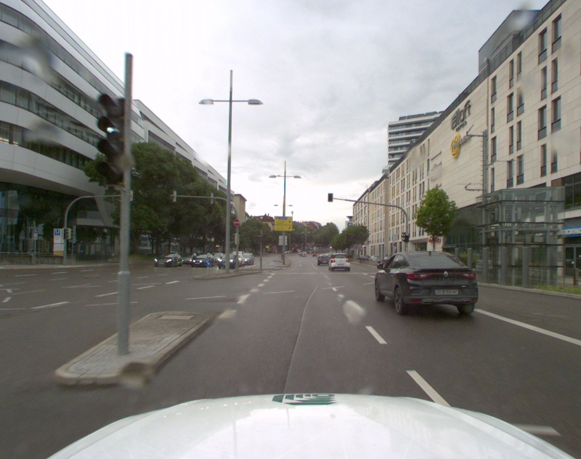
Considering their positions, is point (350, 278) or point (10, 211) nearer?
point (350, 278)

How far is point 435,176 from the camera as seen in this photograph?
58.8 metres

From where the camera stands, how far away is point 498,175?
39511 millimetres

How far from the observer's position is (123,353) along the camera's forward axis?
17.8 feet

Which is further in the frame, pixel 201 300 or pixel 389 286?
pixel 201 300

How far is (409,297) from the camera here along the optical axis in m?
8.46

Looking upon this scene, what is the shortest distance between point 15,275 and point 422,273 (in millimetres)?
23981

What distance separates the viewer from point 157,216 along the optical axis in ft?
159

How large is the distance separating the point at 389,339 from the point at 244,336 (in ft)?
8.85

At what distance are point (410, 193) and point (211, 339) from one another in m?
72.7

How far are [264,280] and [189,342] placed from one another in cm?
1459

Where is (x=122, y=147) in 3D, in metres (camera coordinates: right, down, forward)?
(-2.29, -1.10, 5.30)

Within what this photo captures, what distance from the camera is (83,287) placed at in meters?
17.4

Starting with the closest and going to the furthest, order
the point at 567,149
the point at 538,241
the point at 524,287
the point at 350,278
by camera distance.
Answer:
1. the point at 524,287
2. the point at 538,241
3. the point at 350,278
4. the point at 567,149

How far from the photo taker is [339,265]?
31759 mm

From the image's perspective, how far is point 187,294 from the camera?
1468 centimetres

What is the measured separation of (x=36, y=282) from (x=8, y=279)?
2.05m

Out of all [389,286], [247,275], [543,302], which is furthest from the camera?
[247,275]

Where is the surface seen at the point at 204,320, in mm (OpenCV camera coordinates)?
(-1911, 2001, 8399)

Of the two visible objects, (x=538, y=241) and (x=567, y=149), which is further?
(x=567, y=149)

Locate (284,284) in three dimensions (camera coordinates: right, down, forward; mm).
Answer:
(-302, 2668, 18223)

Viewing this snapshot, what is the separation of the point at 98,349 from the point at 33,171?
137ft

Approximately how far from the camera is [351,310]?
9974mm
